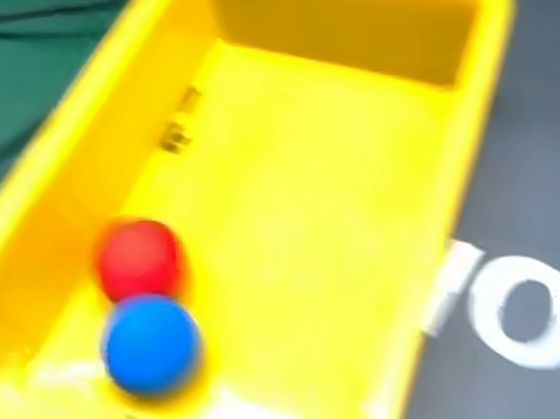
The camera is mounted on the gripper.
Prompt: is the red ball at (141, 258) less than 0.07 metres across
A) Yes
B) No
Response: A) Yes

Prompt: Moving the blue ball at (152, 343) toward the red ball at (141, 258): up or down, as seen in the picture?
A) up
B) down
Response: A) up

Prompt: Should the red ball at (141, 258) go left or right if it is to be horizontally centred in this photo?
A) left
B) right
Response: B) right

